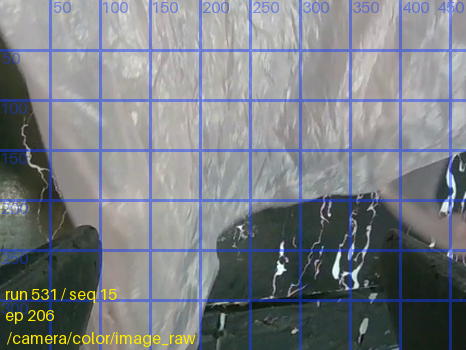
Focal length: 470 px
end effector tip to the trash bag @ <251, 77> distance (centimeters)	12.4
